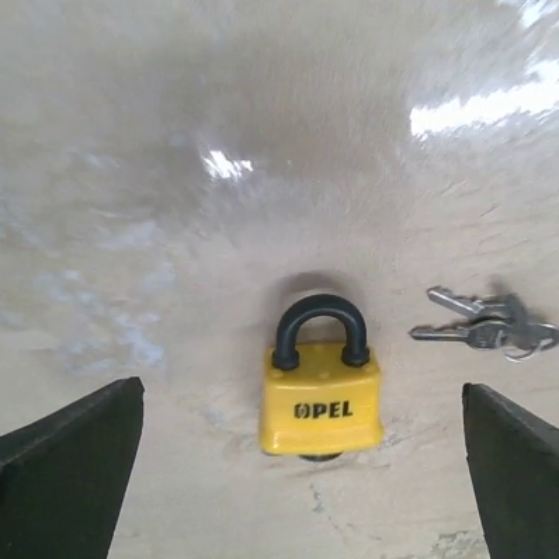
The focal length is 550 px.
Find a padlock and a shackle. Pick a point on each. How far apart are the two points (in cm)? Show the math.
Padlock: at (323, 385), depth ≈ 19.9 cm
Shackle: at (311, 308), depth ≈ 19.5 cm
Gap across the image ≈ 2.8 cm
Depth gap = 19.9 − 19.5 = 0.4 cm
Distance = √(gap across the image² + depth gap²) = √(2.8² + 0.4²) = 2.8 cm
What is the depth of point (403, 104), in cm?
16.6
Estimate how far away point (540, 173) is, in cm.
18.1
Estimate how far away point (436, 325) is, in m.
0.217
